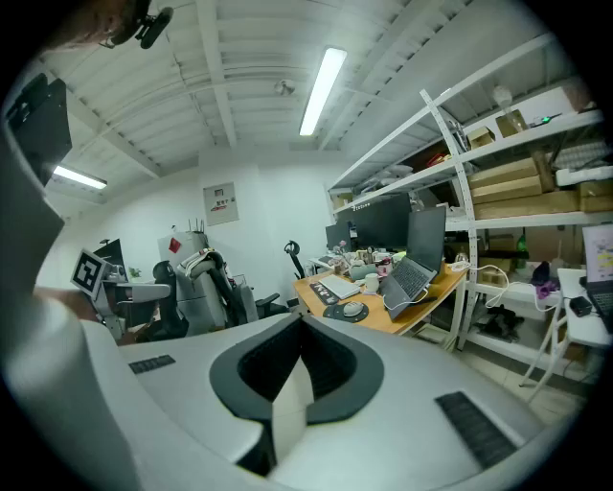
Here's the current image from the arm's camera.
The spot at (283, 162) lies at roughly 2.3 meters from the camera.
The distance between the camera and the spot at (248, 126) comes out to 1.7 meters.
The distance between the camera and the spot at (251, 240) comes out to 2.0 meters.
